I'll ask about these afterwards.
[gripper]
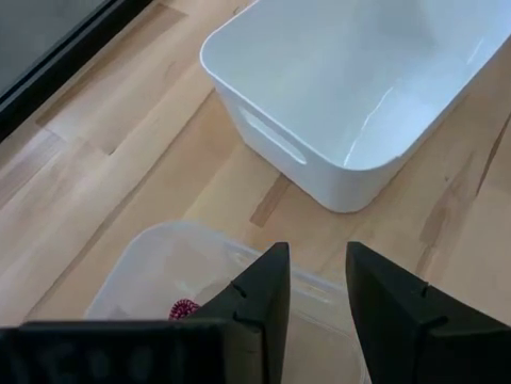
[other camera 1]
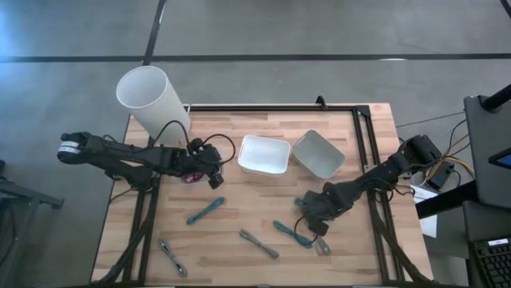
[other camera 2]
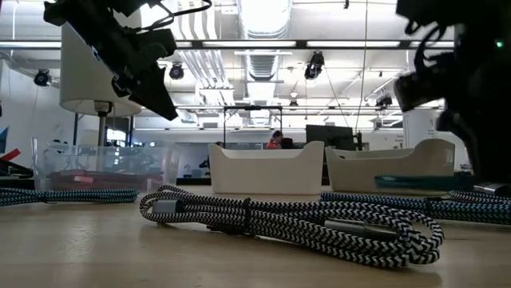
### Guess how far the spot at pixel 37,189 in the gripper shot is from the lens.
30.5 centimetres.

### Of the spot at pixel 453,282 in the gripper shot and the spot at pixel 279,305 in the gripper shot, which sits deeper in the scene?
The spot at pixel 453,282 in the gripper shot.

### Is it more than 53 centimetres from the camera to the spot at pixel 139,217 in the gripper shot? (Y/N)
N.

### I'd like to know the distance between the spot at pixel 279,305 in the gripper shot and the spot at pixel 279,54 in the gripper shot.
24.1 centimetres.

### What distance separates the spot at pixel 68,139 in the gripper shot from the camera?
32.2 centimetres.

